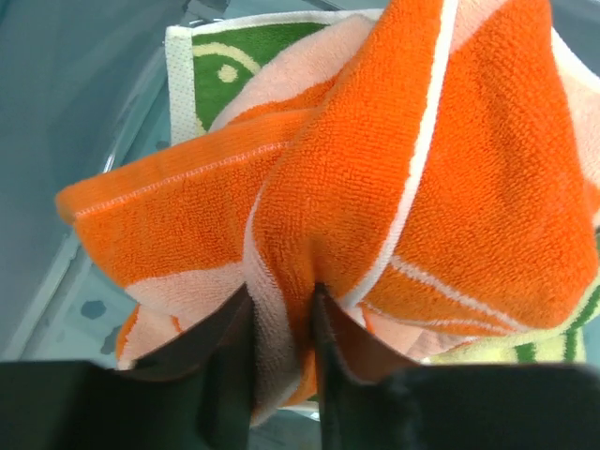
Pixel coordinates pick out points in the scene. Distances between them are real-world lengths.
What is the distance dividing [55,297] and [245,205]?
17.9 centimetres

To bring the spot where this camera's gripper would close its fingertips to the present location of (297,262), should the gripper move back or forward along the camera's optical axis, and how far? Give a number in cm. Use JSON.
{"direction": "back", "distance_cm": 2.7}

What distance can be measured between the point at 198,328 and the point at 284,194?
0.160 feet

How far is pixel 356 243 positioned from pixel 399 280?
0.023 m

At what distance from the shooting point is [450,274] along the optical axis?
12.8 cm

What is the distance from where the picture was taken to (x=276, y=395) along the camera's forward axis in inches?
4.87

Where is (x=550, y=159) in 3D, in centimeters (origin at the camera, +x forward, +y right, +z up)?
(12.2, 8.3, 2.3)

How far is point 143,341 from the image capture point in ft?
0.518

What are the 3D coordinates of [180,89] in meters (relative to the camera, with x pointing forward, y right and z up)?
(0.218, -0.076, 0.083)

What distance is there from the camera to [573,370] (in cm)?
3.4

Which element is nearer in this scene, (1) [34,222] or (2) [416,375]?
(2) [416,375]

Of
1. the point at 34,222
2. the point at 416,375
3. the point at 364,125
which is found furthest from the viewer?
the point at 34,222

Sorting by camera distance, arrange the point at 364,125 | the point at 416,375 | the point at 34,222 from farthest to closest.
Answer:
the point at 34,222
the point at 364,125
the point at 416,375

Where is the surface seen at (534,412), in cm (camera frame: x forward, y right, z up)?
(3.1, 2.0, -1.6)

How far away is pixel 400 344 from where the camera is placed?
17.3 cm

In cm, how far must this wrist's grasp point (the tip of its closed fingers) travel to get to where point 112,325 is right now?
14.3

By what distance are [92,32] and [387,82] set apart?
16.4 centimetres

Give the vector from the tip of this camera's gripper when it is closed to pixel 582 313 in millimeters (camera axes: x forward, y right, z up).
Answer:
(28, 143, -17)

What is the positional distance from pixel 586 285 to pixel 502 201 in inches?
1.69

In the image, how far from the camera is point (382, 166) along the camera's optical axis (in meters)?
0.119

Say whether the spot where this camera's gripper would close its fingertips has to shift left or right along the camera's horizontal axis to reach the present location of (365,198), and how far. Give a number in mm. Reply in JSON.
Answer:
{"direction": "right", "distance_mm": 27}

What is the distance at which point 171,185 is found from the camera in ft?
0.441

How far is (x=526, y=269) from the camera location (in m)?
0.125

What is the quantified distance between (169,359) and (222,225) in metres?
0.067

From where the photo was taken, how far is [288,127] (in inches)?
5.18

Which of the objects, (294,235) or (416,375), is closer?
(416,375)

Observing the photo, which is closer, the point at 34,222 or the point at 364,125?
the point at 364,125
